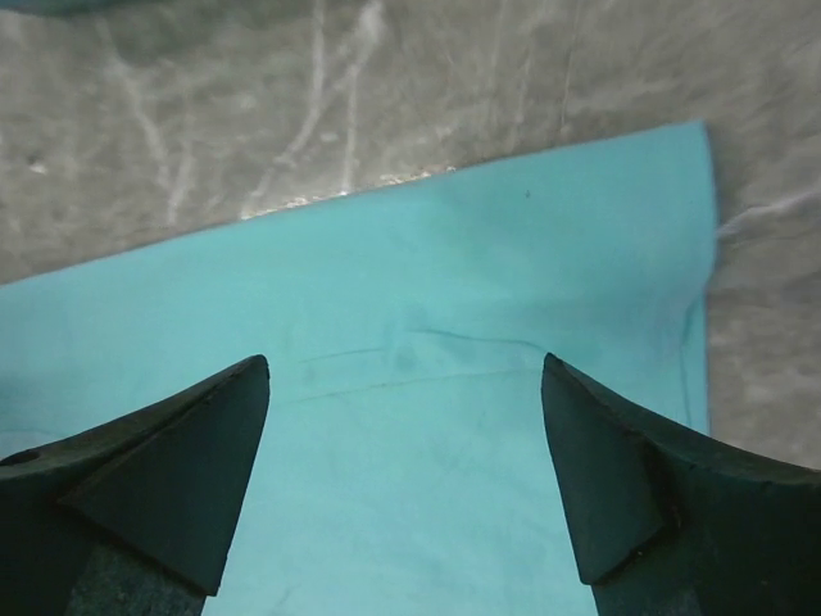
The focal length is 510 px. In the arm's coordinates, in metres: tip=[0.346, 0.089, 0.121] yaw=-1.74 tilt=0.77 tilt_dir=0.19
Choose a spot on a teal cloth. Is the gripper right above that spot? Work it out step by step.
Teal cloth: pixel (406, 308)
Spot straight below the gripper: (478, 311)
Error right in the image ≈ -0.036 m
Error up in the image ≈ 0.000 m
Image right, in the arm's axes = (cos(yaw), sin(yaw)) = (cos(-1.74), sin(-1.74)) = (-0.168, -0.986)
Image up, in the arm's axes = (-sin(yaw), cos(yaw)) = (0.986, -0.168)
Move = error right × image right + error up × image up = -0.036 × (-0.168, -0.986) + 0.000 × (0.986, -0.168) = (0.006, 0.035) m
New position = tip + move = (0.346, 0.089) + (0.006, 0.035) = (0.352, 0.124) m
Length of the move = √(0.006² + 0.035²) = 0.036 m
Lined up (within 0.02 m)? 0.036 ≥ 0.02, so no
